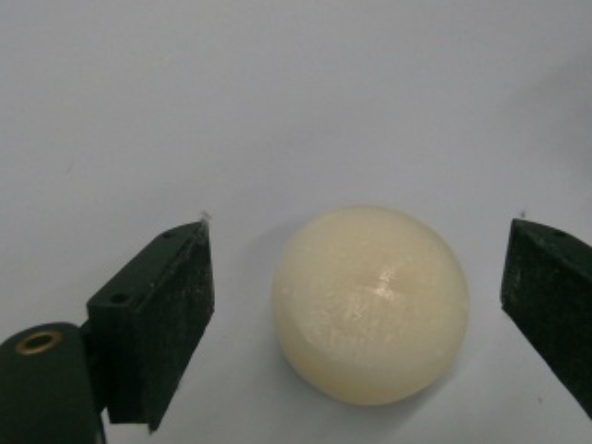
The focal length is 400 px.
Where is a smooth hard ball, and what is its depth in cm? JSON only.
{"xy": [372, 295], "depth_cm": 12.1}
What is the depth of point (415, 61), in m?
0.245
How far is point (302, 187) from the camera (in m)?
0.187
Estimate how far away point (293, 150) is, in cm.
19.9
